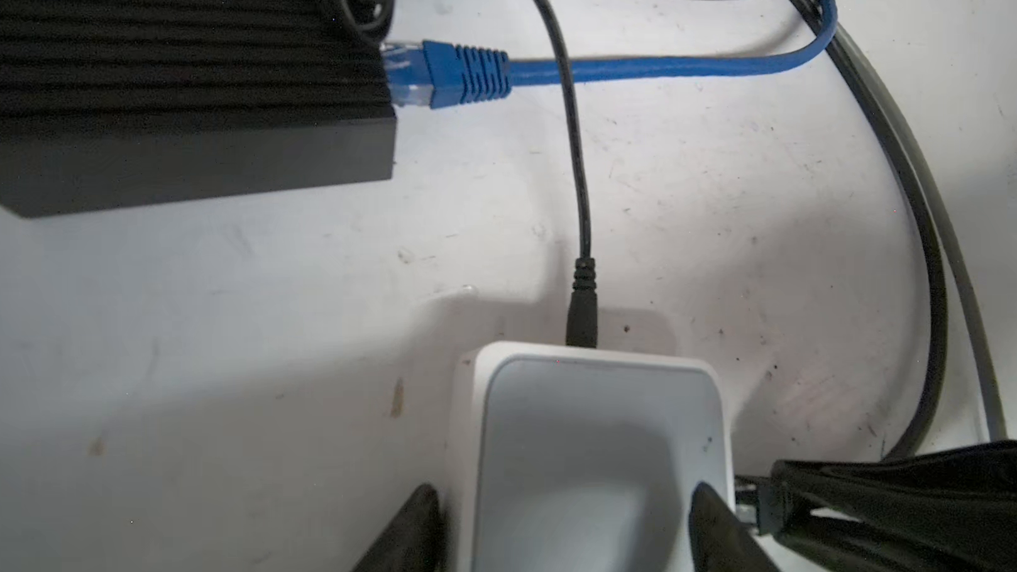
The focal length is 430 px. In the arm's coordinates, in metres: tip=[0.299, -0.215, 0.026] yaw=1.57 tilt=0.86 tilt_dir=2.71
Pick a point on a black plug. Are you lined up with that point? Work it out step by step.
Black plug: pixel (583, 305)
Spot straight below the gripper: (558, 506)
Offset right in the image ~ 0.008 m
Offset up in the image ~ 0.043 m
Image right, in the arm's axes = (cos(yaw), sin(yaw)) = (cos(1.57), sin(1.57)) = (0.001, 1.000)
Image up, in the arm's axes = (-sin(yaw), cos(yaw)) = (-1.000, 0.001)
Move = offset right * image right + offset up * image up = 0.008 * (0.001, 1.000) + 0.043 * (-1.000, 0.001) = (-0.043, 0.008) m
Target = tip + move = (0.299, -0.215) + (-0.043, 0.008) = (0.256, -0.207) m
Length of the move = sqrt((-0.043)**2 + 0.008**2) = 0.044 m
Lined up (within 0.02 m)? 0.044 >= 0.02, so no
